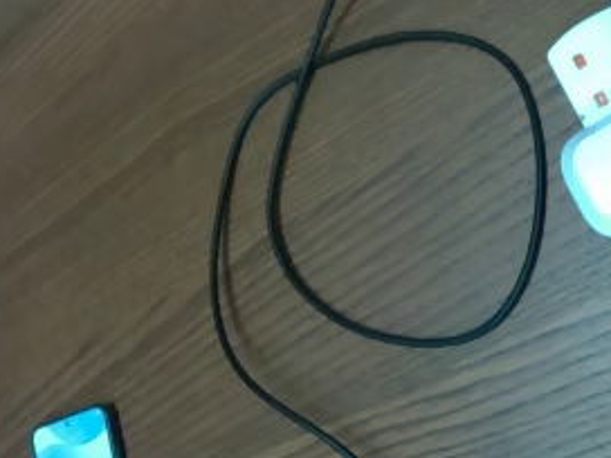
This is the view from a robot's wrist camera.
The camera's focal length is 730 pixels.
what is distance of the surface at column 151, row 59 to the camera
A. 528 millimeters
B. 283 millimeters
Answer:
A. 528 millimeters
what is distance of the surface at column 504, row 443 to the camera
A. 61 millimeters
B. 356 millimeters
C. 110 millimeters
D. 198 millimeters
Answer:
B. 356 millimeters
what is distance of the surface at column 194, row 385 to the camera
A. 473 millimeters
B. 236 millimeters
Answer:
A. 473 millimeters
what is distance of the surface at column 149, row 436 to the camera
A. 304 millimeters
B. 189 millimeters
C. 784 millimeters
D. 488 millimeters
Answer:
D. 488 millimeters
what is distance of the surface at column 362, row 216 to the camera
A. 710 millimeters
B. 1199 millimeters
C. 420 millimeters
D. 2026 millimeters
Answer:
C. 420 millimeters
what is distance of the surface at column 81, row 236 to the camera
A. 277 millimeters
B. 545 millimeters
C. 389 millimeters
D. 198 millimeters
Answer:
B. 545 millimeters
